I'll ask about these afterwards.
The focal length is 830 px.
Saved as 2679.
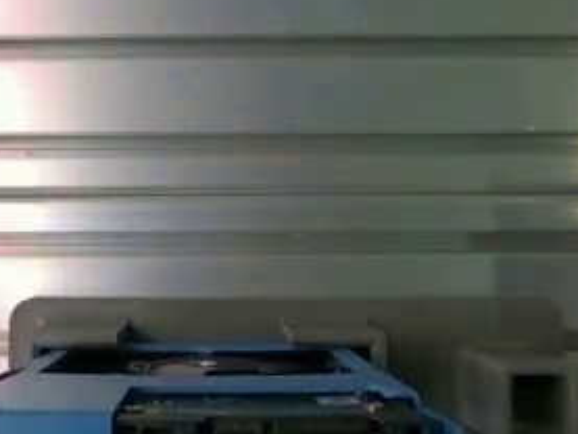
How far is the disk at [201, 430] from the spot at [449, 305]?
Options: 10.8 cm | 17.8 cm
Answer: 17.8 cm
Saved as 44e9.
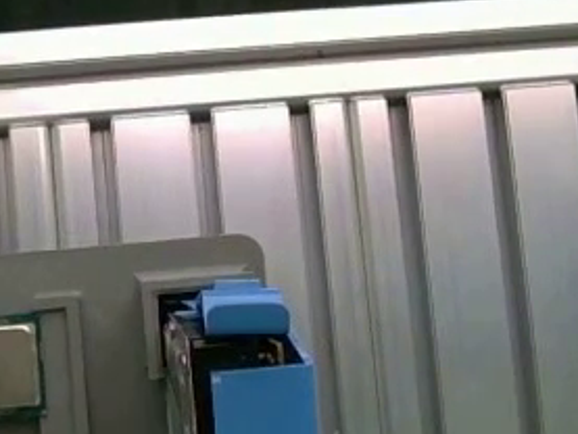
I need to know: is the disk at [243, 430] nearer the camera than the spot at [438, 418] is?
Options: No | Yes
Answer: Yes
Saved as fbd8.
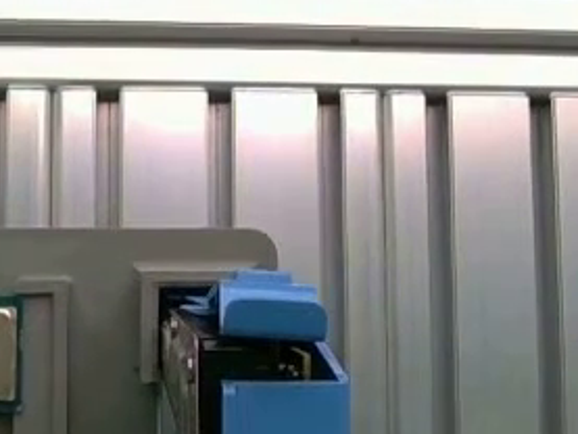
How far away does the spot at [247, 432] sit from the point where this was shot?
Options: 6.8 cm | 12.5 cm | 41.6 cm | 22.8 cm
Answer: 12.5 cm
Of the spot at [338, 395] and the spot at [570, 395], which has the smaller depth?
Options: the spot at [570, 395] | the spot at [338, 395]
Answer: the spot at [338, 395]
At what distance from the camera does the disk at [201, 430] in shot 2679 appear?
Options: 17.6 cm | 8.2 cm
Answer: 17.6 cm
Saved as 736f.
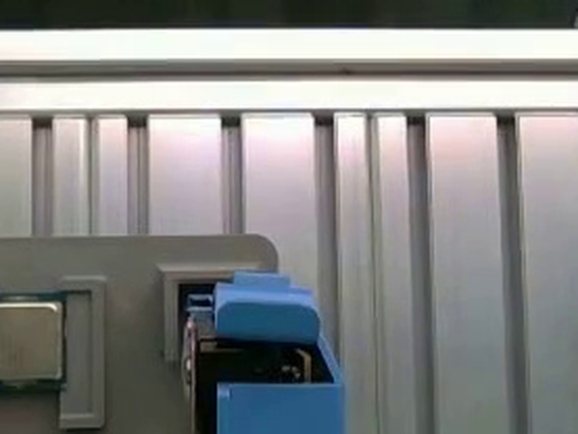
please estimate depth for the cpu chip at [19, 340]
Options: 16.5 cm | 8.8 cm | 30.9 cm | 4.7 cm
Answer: 30.9 cm
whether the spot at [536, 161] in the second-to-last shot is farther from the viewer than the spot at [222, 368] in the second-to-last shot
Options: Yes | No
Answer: Yes
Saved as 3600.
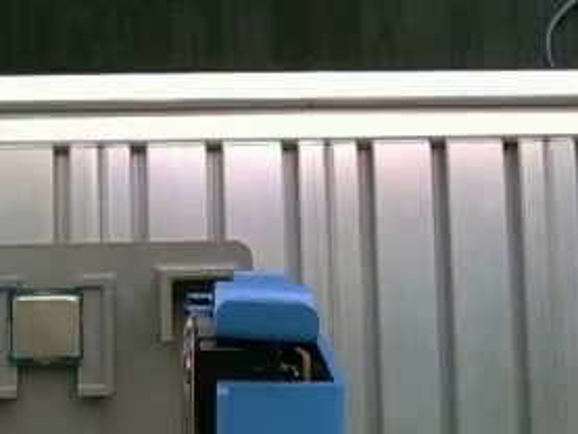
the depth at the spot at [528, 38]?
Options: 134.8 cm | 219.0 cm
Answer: 134.8 cm
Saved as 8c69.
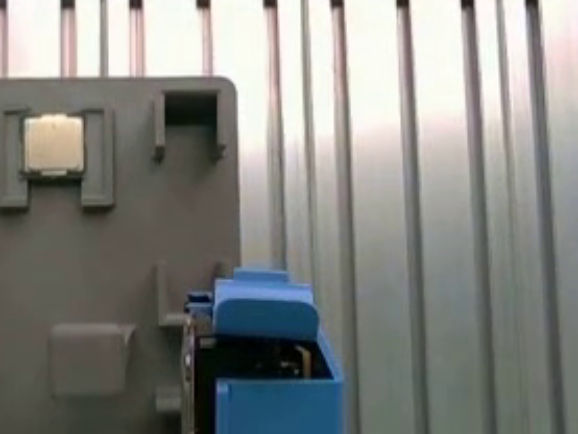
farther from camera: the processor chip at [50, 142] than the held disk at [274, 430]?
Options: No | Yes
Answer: Yes
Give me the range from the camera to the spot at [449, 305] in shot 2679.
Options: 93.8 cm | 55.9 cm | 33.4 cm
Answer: 33.4 cm
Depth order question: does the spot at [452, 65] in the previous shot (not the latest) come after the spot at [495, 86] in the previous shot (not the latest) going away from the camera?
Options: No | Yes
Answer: Yes
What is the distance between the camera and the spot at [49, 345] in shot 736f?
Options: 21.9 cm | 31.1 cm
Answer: 31.1 cm
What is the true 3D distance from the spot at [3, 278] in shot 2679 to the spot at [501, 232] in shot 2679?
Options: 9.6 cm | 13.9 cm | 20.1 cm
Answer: 20.1 cm
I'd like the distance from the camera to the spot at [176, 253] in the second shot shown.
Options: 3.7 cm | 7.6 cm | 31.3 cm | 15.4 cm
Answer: 31.3 cm
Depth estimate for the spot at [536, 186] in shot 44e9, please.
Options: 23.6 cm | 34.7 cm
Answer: 34.7 cm
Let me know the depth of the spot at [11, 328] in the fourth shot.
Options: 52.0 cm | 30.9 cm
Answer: 30.9 cm
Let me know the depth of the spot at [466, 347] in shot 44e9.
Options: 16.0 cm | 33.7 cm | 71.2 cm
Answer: 33.7 cm
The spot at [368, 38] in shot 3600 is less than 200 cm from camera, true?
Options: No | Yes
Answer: Yes
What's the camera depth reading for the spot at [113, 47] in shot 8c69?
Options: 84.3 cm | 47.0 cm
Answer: 47.0 cm
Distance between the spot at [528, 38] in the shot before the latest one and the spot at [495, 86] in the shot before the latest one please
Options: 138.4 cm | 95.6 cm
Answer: 95.6 cm
